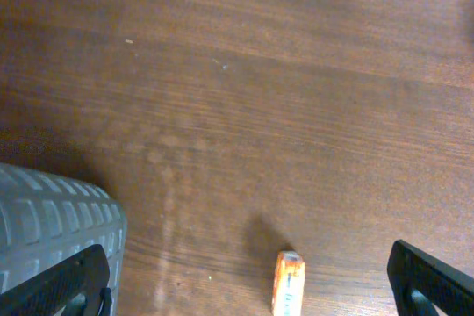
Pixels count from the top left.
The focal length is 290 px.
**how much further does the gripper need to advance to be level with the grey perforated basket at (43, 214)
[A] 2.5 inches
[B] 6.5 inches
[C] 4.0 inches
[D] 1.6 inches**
A

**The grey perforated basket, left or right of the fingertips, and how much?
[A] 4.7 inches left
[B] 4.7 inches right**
A

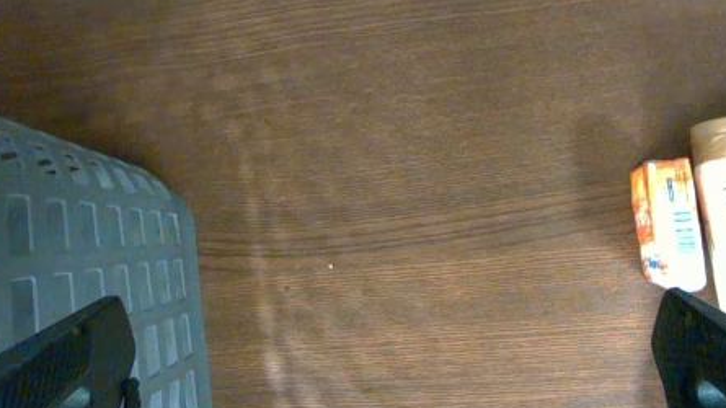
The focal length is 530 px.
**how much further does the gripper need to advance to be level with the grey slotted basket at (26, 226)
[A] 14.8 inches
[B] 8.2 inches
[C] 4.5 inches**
C

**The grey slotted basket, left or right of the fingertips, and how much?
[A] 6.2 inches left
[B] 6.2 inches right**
A

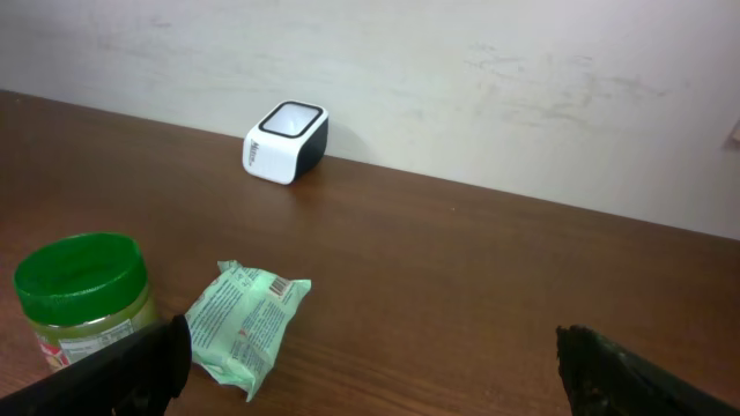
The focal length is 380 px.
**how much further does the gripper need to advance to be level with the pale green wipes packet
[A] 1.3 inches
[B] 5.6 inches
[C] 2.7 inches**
B

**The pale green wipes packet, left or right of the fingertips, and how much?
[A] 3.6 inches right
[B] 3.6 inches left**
B

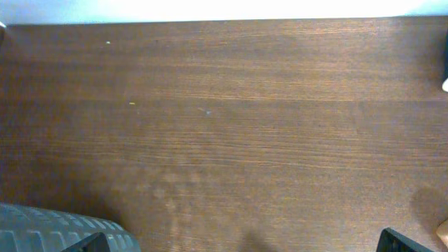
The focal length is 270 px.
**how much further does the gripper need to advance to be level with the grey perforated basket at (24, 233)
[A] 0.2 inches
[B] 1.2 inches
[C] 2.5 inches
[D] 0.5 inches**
C

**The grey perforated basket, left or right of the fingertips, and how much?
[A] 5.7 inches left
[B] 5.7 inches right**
A

